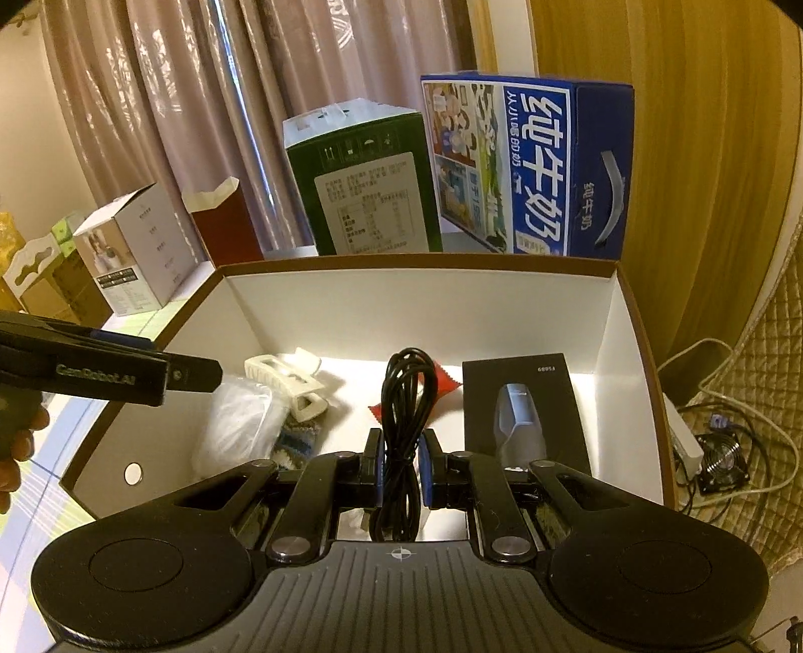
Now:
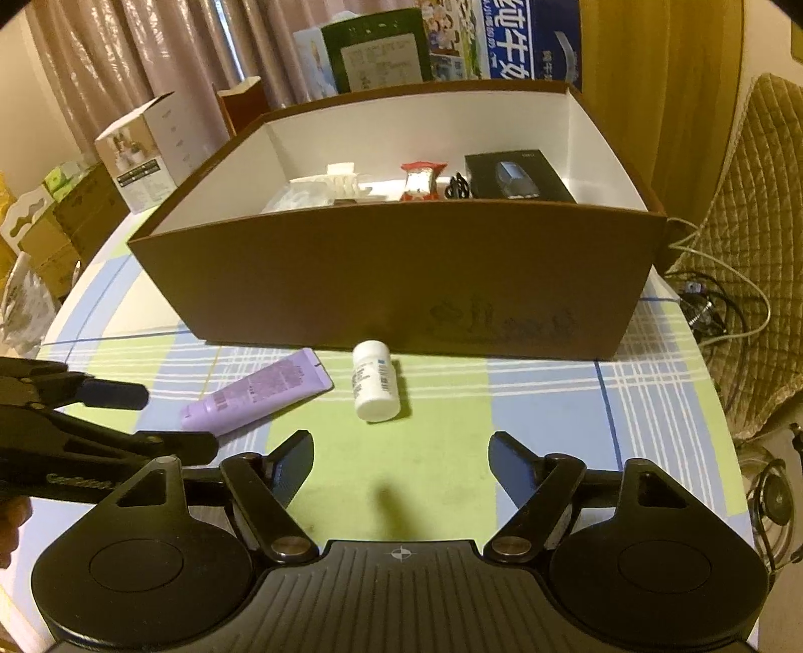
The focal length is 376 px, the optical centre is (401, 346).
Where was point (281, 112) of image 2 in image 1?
[244, 266]
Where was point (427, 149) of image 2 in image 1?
[420, 336]
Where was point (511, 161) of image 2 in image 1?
[521, 383]
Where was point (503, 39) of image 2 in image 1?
[532, 158]
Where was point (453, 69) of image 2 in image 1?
[468, 182]
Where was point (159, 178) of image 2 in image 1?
[138, 287]
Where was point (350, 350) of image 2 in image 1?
hidden
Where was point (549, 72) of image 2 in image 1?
[589, 211]
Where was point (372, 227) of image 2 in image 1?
hidden
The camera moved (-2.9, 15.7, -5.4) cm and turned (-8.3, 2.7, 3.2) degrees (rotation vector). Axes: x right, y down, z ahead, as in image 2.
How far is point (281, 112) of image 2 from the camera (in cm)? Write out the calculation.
Same point in image 1: (244, 266)
Lens distortion: too large to triangulate
Estimated depth ≈ 34.9 cm
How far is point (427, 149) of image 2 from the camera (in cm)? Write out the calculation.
Same point in image 1: (420, 336)
Lens distortion: too large to triangulate
Estimated depth ≈ 36.5 cm
